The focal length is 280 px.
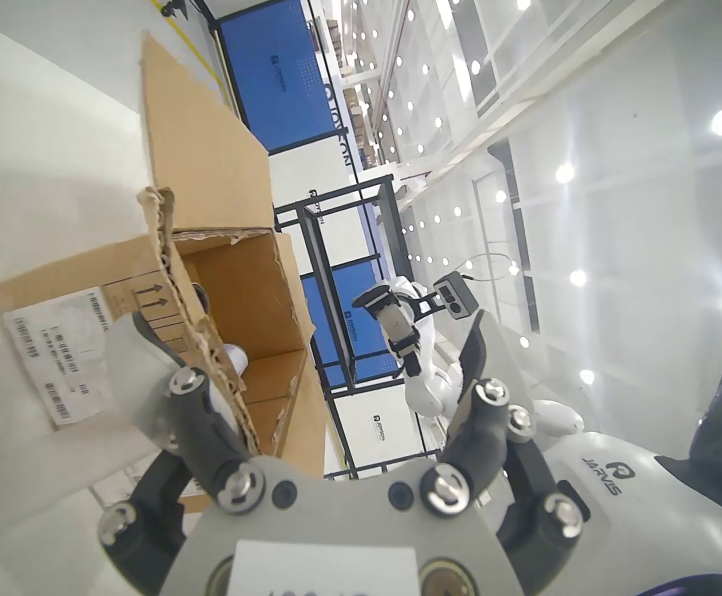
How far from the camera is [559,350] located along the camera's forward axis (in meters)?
5.008

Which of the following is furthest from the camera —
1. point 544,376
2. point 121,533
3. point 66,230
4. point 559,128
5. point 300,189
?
point 544,376

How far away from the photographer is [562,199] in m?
4.229

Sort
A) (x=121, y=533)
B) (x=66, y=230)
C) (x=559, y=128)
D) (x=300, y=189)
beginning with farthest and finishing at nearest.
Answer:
(x=559, y=128) > (x=300, y=189) > (x=66, y=230) > (x=121, y=533)

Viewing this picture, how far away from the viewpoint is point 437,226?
609.3cm

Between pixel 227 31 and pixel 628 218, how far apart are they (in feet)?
17.886

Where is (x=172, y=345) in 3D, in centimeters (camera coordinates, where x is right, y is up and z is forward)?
(-13.3, -3.3, 18.2)

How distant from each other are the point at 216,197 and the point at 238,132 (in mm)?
101

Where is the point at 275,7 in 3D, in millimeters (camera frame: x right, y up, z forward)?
(-910, 3156, 2741)

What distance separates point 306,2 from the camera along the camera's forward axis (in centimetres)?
277.2

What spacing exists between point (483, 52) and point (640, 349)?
15.757ft

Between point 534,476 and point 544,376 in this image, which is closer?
point 534,476

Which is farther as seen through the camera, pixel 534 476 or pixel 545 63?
pixel 545 63

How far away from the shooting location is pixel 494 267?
5.257 metres

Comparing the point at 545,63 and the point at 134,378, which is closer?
the point at 134,378

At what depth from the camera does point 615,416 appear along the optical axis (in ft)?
13.510

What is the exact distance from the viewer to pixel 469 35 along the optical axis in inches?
155.20

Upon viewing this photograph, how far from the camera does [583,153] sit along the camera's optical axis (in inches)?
151.32

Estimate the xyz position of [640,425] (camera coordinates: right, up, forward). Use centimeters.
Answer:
(393.1, -178.4, 370.2)

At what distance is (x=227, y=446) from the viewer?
2.55 inches

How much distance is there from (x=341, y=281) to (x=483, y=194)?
359.8cm

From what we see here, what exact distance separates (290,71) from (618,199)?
14.689ft

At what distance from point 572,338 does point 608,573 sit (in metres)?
5.581
